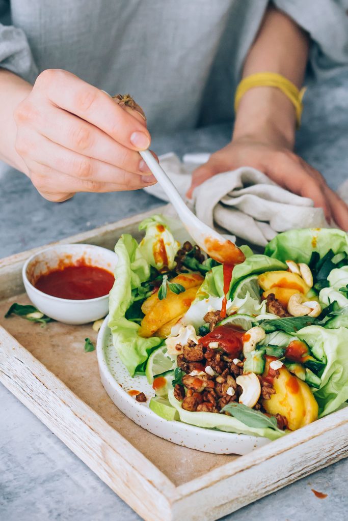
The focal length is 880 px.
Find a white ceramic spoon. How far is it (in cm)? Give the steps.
Location: (192, 221)
Edge pixels: (139, 152), (232, 263)
Size in pixels = sqrt((232 - 139)^2 + (263 - 152)^2) = 145 px
Actual size ≈ 13.3 cm
Distance from the camera = focal length * actual size / size in pixels = 880 * 13.3 / 145 = 80.7 cm
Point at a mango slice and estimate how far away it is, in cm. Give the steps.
Location: (291, 399)
Edge pixels: (266, 359), (307, 424)
Size in pixels = sqrt((307 - 266)^2 + (424 - 359)^2) = 77 px
Actual size ≈ 6.2 cm
Distance from the camera = focal length * actual size / size in pixels = 880 * 6.2 / 77 = 70.9 cm
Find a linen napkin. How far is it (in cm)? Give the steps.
Location: (240, 200)
Edge pixels: (162, 167), (326, 226)
Size in pixels = sqrt((326 - 162)^2 + (226 - 167)^2) = 174 px
Actual size ≈ 18.3 cm
Distance from the camera = focal length * actual size / size in pixels = 880 * 18.3 / 174 = 92.6 cm
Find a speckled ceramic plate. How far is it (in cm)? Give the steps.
Location: (150, 418)
Edge pixels: (98, 364), (246, 453)
Size in pixels = sqrt((246 - 98)^2 + (453 - 364)^2) = 173 px
Actual size ≈ 14.5 cm
Distance from the camera = focal length * actual size / size in pixels = 880 * 14.5 / 173 = 73.8 cm
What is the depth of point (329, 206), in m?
0.993
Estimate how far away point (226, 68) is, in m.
1.315
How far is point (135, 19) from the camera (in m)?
1.123
